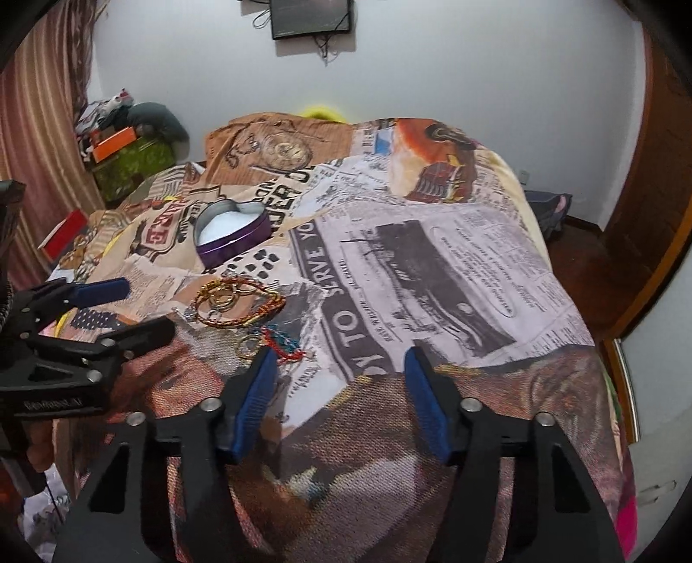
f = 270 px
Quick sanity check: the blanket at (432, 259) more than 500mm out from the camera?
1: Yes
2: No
2: No

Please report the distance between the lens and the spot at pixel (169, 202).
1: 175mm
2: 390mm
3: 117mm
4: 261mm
2: 390mm

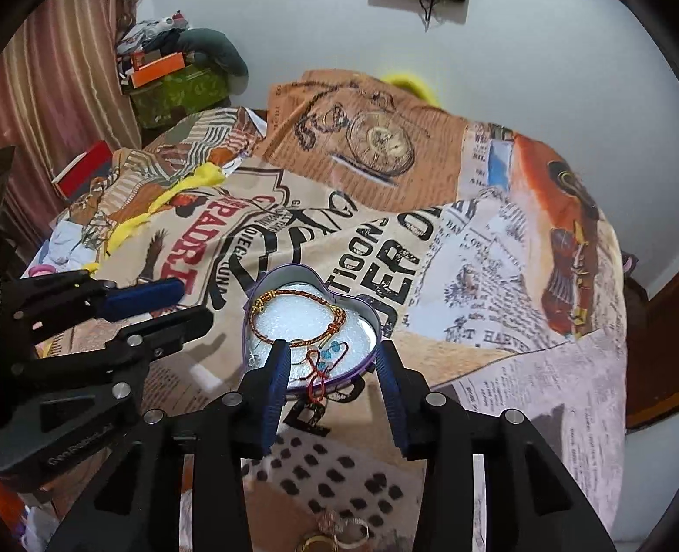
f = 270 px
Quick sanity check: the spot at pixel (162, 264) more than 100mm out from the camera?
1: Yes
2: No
1: Yes

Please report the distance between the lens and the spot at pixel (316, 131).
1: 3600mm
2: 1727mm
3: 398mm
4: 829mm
3: 398mm

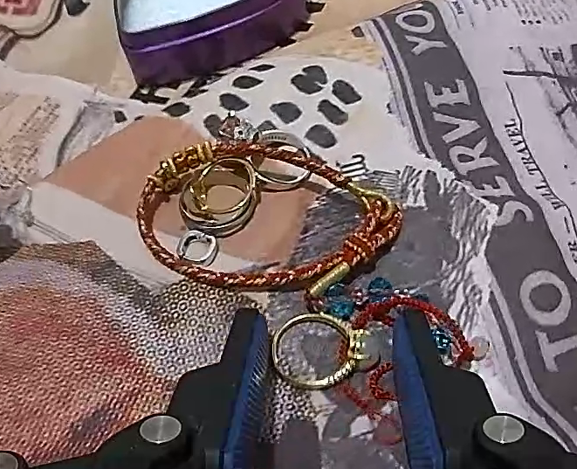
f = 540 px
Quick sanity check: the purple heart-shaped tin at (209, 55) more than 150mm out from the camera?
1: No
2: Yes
2: Yes

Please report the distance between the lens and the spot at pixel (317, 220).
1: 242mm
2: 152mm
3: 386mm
2: 152mm

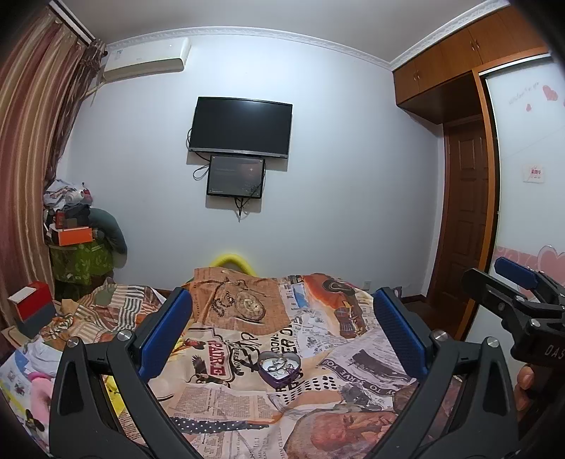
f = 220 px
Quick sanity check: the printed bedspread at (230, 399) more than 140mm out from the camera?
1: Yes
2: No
1: Yes

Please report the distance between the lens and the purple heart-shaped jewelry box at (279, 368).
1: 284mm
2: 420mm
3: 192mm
2: 420mm

